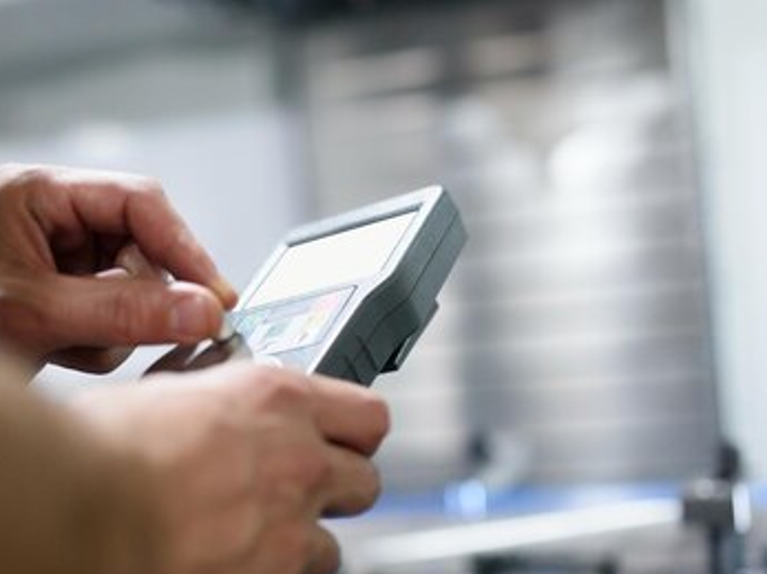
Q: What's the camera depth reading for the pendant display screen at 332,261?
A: Roughly 0.973 m.
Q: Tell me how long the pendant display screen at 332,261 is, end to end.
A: It's about 0.085 m long.
